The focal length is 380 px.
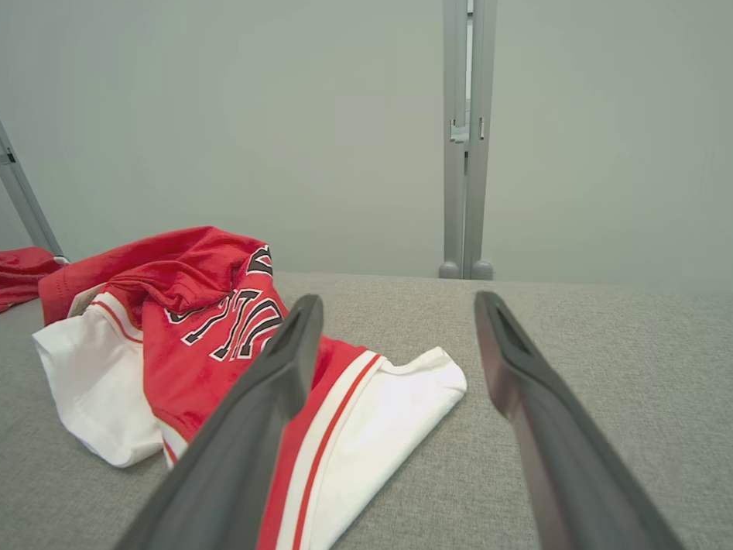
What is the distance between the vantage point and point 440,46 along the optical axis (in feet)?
1.93

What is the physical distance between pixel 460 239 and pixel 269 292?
1.632ft

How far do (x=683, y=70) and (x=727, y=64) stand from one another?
0.06 metres

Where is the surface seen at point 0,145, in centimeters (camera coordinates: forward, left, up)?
(86.5, 82.8, 29.4)

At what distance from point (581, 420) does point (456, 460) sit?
17.5cm

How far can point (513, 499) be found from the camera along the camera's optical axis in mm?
199

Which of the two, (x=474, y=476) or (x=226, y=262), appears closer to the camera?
(x=474, y=476)

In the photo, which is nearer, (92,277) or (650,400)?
(650,400)

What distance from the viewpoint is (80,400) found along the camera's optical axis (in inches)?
10.30

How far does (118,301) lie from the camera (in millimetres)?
308

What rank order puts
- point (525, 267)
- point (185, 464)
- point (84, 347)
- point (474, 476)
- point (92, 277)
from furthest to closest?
point (525, 267)
point (92, 277)
point (84, 347)
point (474, 476)
point (185, 464)

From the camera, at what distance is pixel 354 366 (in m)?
0.27

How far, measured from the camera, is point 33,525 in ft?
0.70

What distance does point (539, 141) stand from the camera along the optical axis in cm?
61.6

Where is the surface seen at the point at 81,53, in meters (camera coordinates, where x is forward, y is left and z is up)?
(0.728, 0.543, 0.424)

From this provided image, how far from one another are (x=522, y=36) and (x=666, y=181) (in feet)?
1.08

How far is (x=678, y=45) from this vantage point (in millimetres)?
509

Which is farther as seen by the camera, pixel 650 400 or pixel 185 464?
pixel 650 400

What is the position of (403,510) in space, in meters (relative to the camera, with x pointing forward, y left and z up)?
(0.200, -0.020, -0.125)

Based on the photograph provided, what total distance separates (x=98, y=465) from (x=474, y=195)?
0.63 m

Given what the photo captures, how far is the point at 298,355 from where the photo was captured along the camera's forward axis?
8.9cm

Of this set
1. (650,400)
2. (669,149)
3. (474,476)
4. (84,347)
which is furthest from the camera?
(669,149)

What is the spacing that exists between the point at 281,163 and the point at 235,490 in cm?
73.4
